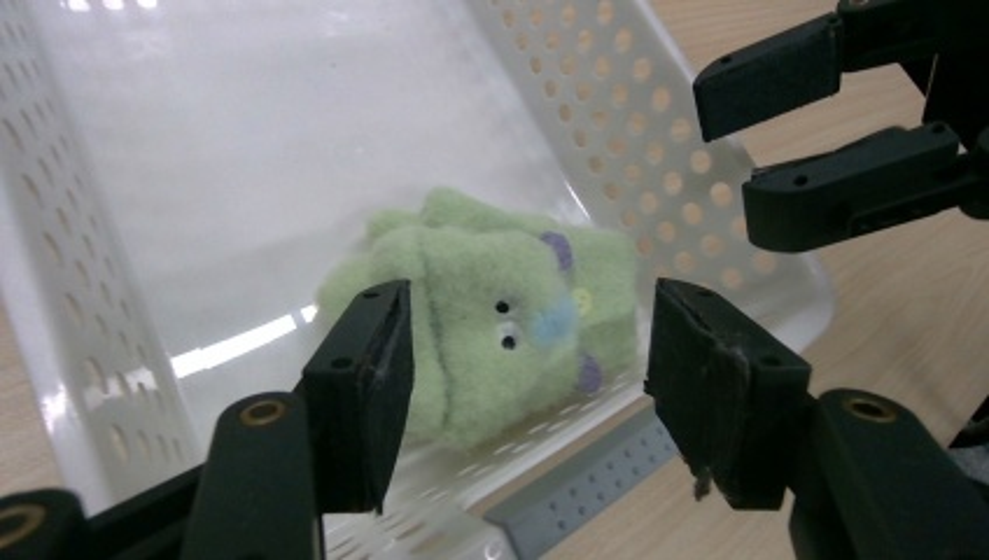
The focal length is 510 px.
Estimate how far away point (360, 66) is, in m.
0.236
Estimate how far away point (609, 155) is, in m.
0.229
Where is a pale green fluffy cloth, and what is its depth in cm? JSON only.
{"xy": [523, 281], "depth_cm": 15.6}
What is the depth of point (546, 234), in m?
0.184
